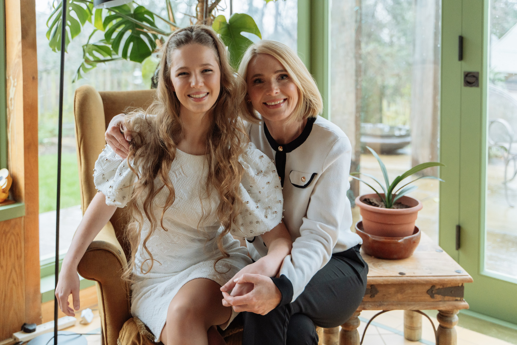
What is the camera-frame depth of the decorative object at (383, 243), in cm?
201.5
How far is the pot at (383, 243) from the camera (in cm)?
201.5
